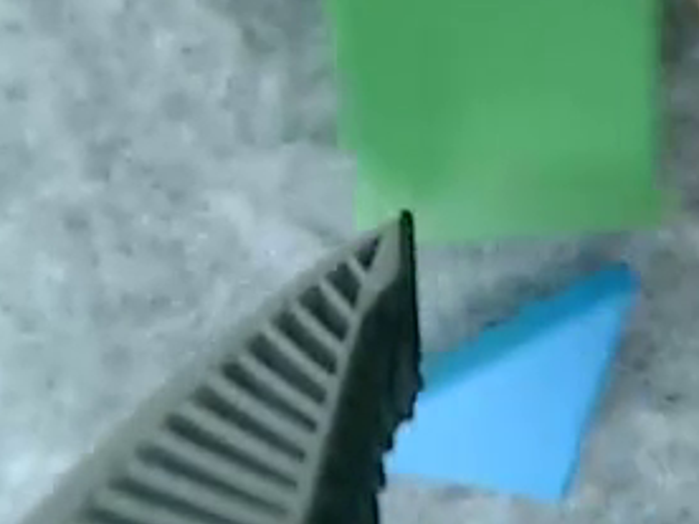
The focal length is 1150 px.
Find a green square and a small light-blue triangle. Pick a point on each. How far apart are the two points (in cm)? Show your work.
Green square: pixel (502, 79), depth ~ 11.8 cm
Small light-blue triangle: pixel (528, 388), depth ~ 13.6 cm
Difference across the image ~ 3.6 cm
Depth difference = 13.6 - 11.8 = 1.8 cm
Total distance = sqrt(difference across the image**2 + depth difference**2) = sqrt(3.6**2 + 1.8**2) = 4.0 cm
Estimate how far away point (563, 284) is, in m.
0.138
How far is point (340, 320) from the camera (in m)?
0.103
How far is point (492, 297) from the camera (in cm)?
13.8
